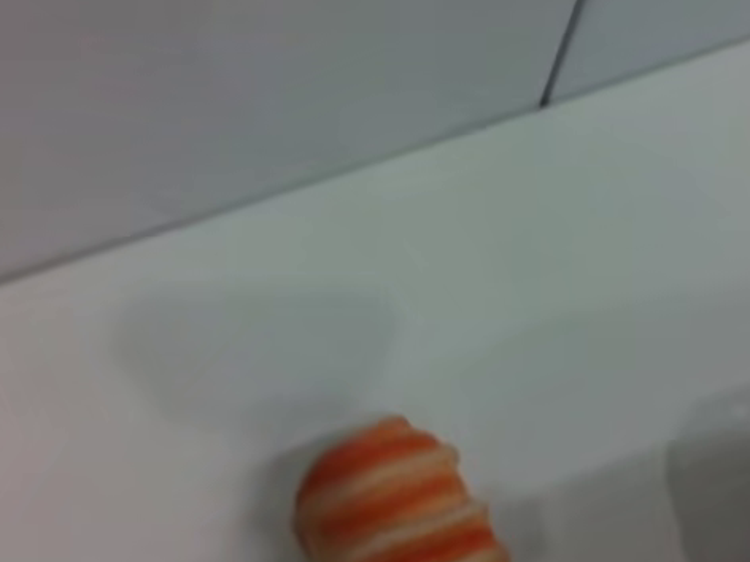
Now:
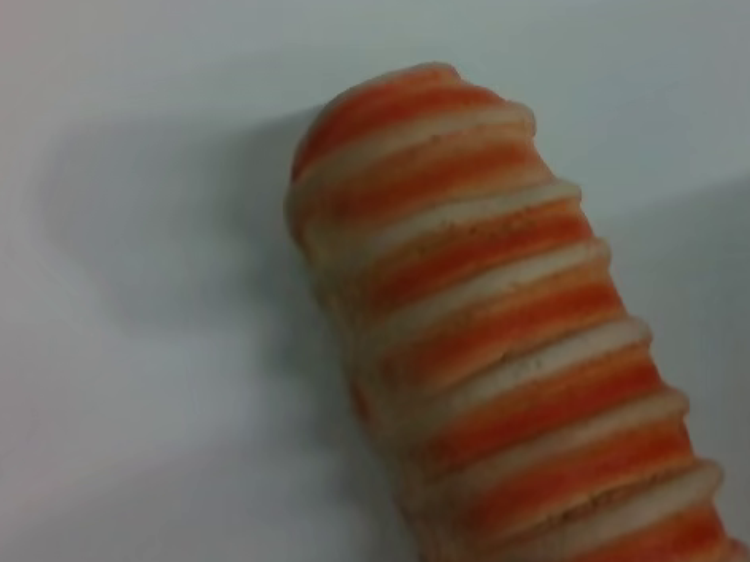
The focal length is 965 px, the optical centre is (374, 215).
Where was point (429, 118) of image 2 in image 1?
[382, 465]
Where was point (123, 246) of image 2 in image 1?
[186, 548]
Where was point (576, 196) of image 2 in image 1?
[481, 512]
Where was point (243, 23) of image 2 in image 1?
[265, 375]
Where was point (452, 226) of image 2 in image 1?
[397, 543]
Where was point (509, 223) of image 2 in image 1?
[433, 539]
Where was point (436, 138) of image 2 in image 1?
[386, 480]
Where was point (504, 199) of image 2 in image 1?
[430, 522]
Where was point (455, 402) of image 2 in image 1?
out of view
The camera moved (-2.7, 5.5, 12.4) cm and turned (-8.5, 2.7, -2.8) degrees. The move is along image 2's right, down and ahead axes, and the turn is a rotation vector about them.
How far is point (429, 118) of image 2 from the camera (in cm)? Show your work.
Match in image 1: (382, 465)
Lens distortion: small
With the camera's turn undone = (382, 465) rotated by (8.5, -2.7, 2.8) degrees = (328, 316)
Shift in y = 316 - 118 = 198 px
Pixels from centre = 316 - 215 = 101 px
Depth = (focal length * move down - pixels from centre * move ahead) / shift = (965 * 5.5 - 101 * 12.4) / 198 = (5307.5 - 1252.4) / 198 = 4055.1 / 198 = 20.5 cm
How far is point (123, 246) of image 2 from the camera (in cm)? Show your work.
Match in image 1: (186, 548)
Lens distortion: small
With the camera's turn undone = (186, 548) rotated by (8.5, -2.7, 2.8) degrees = (134, 387)
Shift in y = 387 - 246 = 141 px
Pixels from centre = 387 - 215 = 172 px
Depth = (focal length * move down - pixels from centre * move ahead) / shift = (965 * 5.5 - 172 * 12.4) / 141 = (5307.5 - 2132.8) / 141 = 3174.7 / 141 = 22.5 cm
